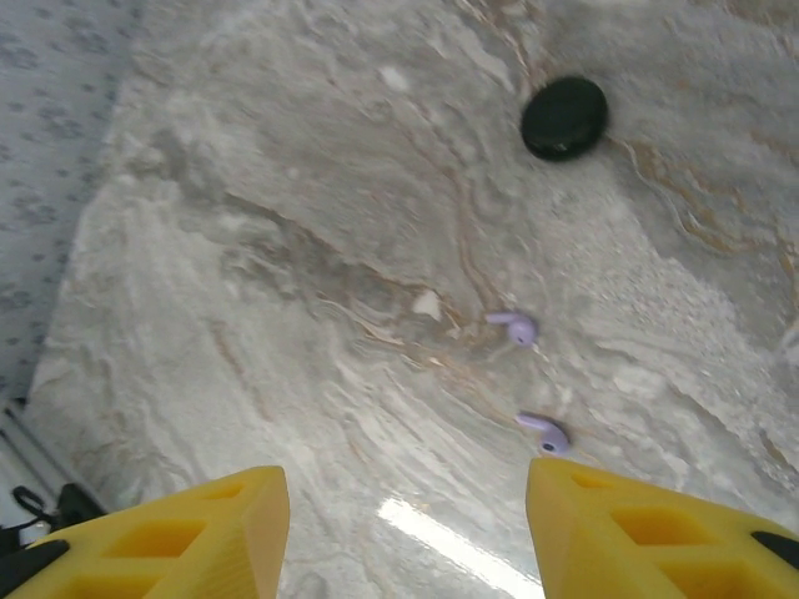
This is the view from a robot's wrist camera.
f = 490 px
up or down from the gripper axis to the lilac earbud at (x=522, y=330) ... Down
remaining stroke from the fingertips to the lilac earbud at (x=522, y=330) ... 6.8 inches
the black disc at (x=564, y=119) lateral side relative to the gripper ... Right
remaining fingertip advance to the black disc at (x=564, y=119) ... 8.7 inches
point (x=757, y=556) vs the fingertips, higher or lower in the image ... Lower
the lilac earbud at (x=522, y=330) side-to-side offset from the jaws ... Right: 2.7 inches
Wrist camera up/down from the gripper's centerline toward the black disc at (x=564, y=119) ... Up
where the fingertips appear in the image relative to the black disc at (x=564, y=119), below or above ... Below
